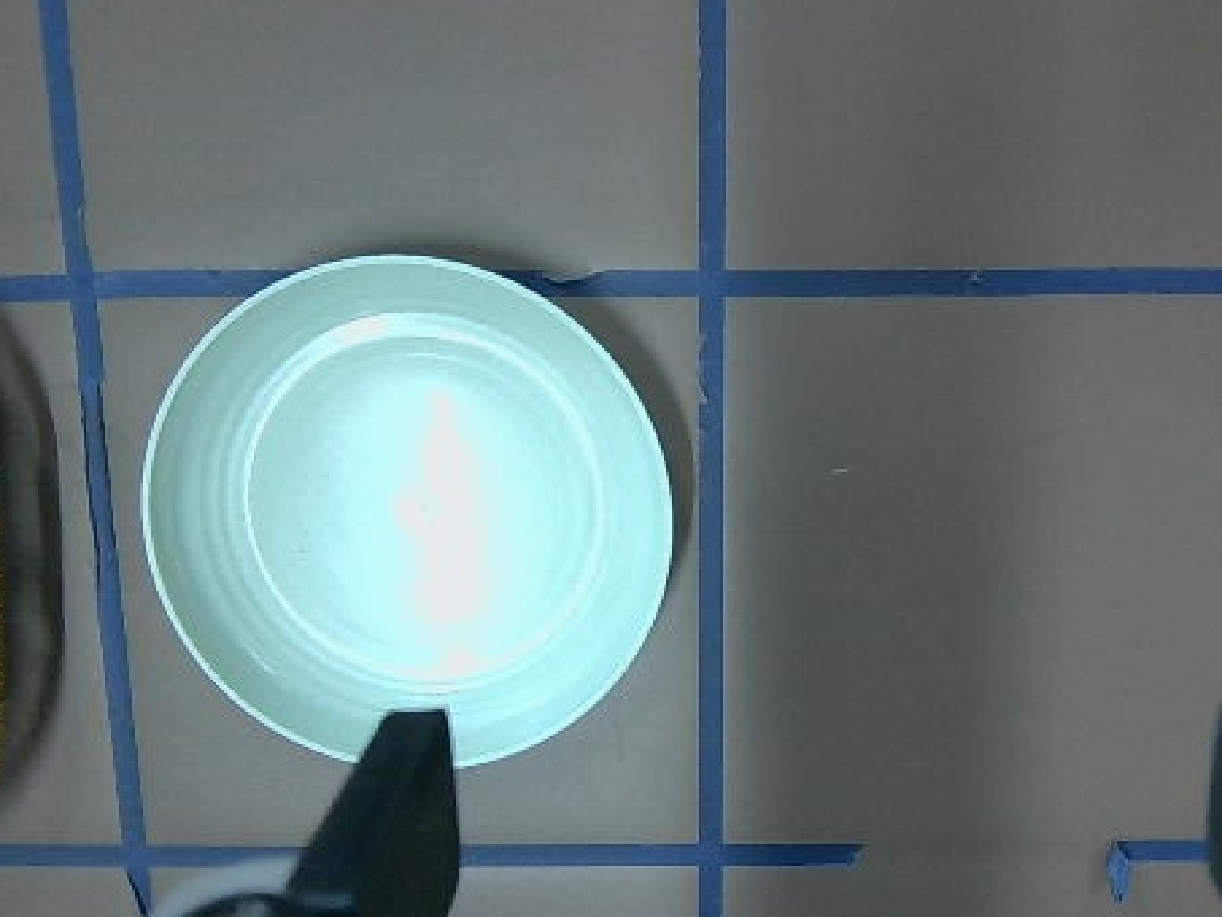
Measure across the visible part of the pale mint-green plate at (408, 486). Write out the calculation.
Physical size ~ 19.4 cm
Opposite edges: (144, 511), (670, 511)
Apparent size = 670 - 144 = 526 px
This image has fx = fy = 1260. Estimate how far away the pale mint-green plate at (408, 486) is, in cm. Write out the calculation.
Distance = focal length * physical size / apparent size = 1260 * 19.4 / 526 = 46.5 cm
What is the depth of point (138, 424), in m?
0.482
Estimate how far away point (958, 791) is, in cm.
51.5
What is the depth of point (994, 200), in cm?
46.8
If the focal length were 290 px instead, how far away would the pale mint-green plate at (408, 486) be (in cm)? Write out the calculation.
Distance = focal length * physical size / apparent size = 290 * 19.4 / 526 = 10.7 cm
